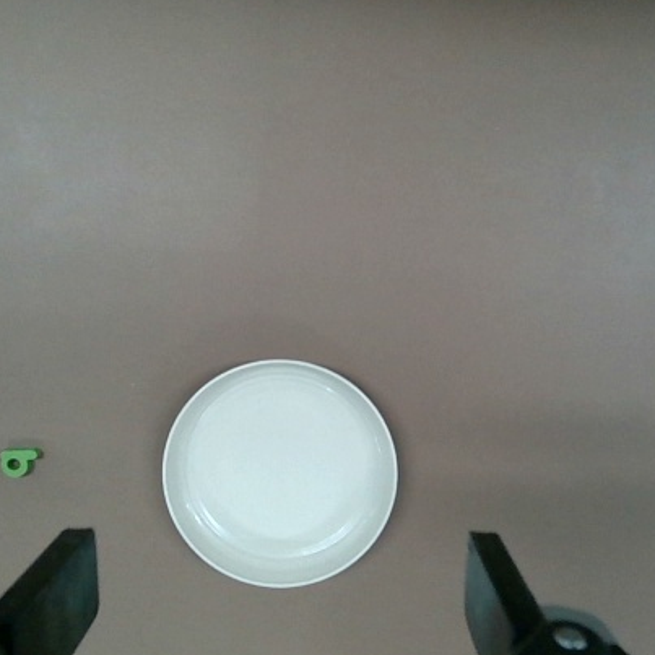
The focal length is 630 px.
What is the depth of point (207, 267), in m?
0.542
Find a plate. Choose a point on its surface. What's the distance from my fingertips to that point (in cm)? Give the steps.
Where the fingertips would meet: at (287, 546), depth ~ 16.4 cm
Plate: at (280, 462), depth ~ 55.0 cm
Forward = object depth - fingertip depth = 55.0 - 16.4 = 38.6 cm
Right of the fingertips ~ -3.2 cm
Down from the fingertips ~ 6.7 cm
Straight-line distance = sqrt(forward**2 + right**2 + down**2) = sqrt(38.6**2 + (-3.2)**2 + 6.7**2) = 39.3 cm
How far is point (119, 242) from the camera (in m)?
0.541
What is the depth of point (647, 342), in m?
0.543
